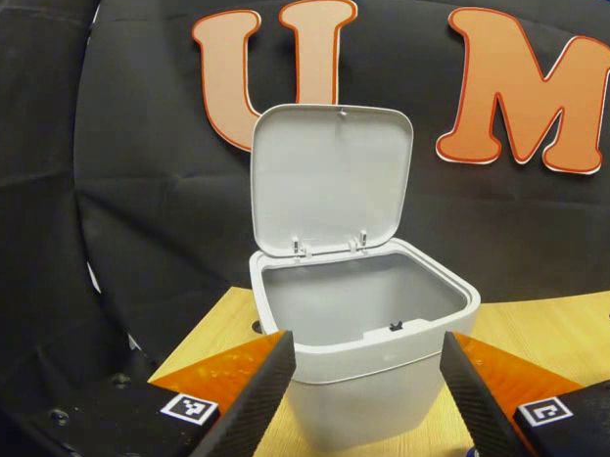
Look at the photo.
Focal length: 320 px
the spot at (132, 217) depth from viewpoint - 66.2 centimeters
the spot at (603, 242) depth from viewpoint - 49.4 centimeters
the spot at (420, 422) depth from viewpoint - 38.1 centimeters
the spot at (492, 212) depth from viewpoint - 52.7 centimeters
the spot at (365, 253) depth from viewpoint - 43.8 centimeters
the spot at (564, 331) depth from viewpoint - 50.4 centimeters
